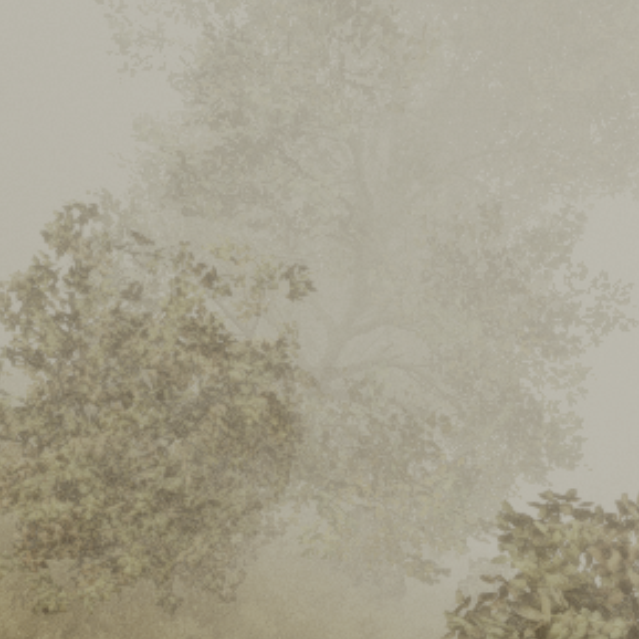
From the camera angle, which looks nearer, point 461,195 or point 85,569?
point 85,569

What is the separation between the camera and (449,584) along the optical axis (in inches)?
1061

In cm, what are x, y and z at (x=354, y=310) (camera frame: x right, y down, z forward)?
(93, -14, 1695)

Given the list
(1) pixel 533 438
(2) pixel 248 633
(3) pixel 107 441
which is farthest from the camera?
(1) pixel 533 438

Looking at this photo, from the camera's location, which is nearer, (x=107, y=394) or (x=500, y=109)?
(x=107, y=394)

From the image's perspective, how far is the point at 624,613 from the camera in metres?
5.43

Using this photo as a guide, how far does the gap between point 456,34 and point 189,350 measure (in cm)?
1121

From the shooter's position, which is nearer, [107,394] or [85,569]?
[85,569]

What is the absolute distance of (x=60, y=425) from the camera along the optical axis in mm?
7585

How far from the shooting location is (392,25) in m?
11.5

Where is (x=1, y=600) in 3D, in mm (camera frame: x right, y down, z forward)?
(-2691, 2457, 6384)

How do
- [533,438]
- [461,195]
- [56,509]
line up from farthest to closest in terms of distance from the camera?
[461,195]
[533,438]
[56,509]

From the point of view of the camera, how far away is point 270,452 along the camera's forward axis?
8563 millimetres

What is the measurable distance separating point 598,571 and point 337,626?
6078mm

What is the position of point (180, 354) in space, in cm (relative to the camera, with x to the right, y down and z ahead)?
(-118, 36, 662)

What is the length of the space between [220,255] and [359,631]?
728 centimetres

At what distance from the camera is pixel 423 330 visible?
13.4 meters

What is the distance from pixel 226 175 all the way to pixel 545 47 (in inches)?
352

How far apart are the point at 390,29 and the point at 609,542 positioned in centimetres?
877

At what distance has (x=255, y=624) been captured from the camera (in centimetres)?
971

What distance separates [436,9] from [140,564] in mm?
16006

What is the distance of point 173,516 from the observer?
7211 millimetres

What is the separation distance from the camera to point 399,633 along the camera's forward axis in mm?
12473
